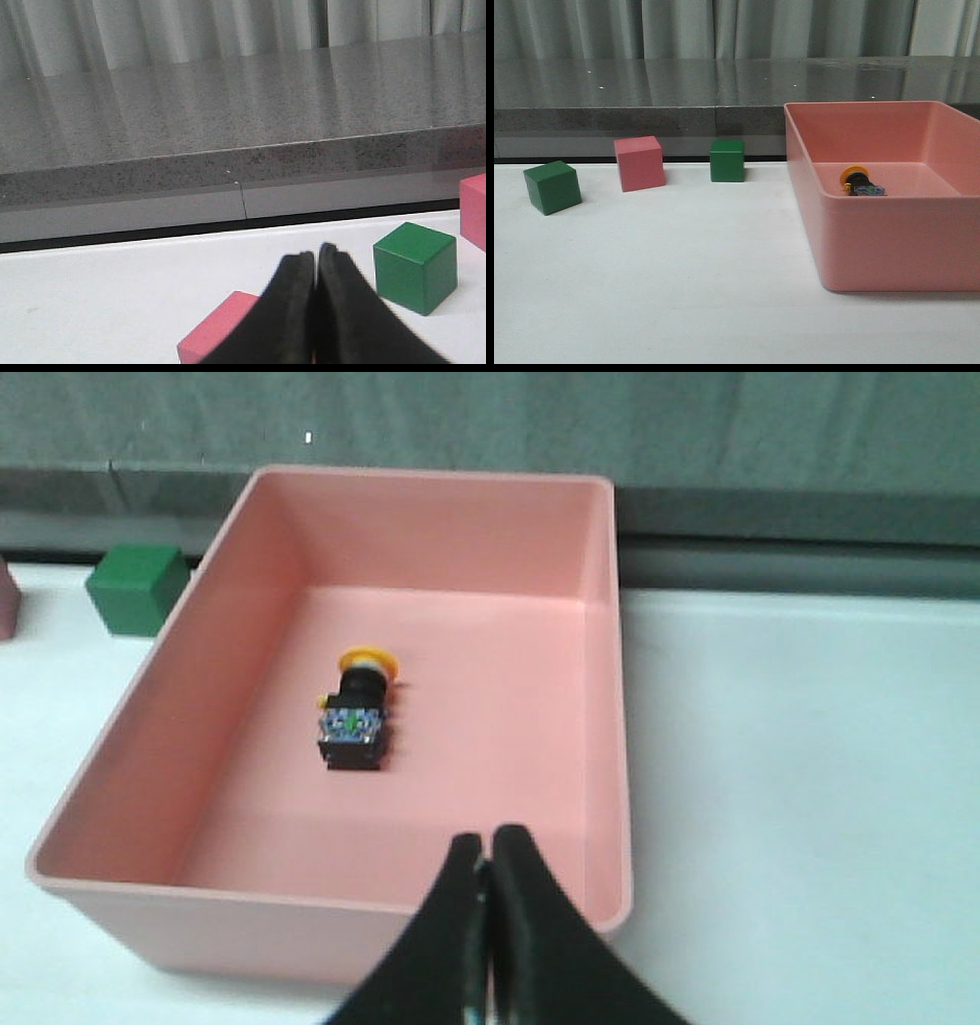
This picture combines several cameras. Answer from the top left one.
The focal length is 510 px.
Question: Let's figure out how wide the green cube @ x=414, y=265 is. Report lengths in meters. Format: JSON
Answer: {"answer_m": 0.067}

